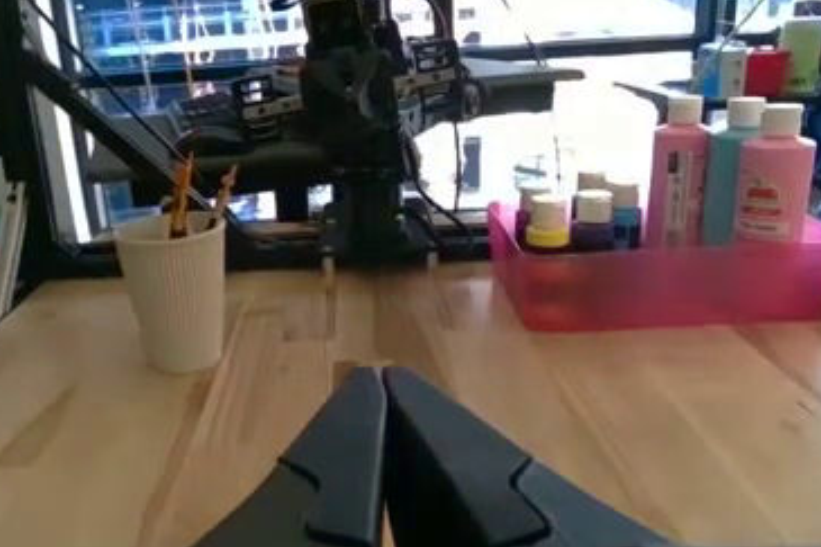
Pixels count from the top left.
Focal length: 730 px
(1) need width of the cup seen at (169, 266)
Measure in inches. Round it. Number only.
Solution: 3
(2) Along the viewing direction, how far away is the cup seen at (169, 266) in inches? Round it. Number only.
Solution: 20
